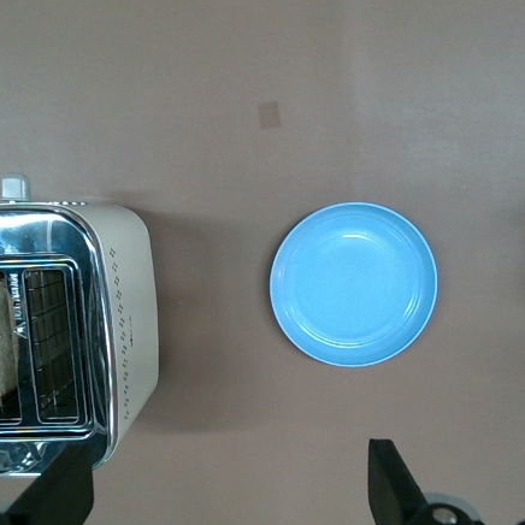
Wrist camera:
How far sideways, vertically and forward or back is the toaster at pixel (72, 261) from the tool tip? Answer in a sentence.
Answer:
Using the gripper's own axes, the move from the fingertips to the toaster at pixel (72, 261) is 0.151 m to the left, 0.052 m up and 0.235 m forward.
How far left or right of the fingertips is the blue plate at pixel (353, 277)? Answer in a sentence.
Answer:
In the left-right direction, the blue plate at pixel (353, 277) is displaced from the claw by 0.120 m to the right.
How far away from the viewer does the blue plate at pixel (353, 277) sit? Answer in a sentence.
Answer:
From the lens, the blue plate at pixel (353, 277) is about 0.569 m away.
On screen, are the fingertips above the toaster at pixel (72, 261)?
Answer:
No.
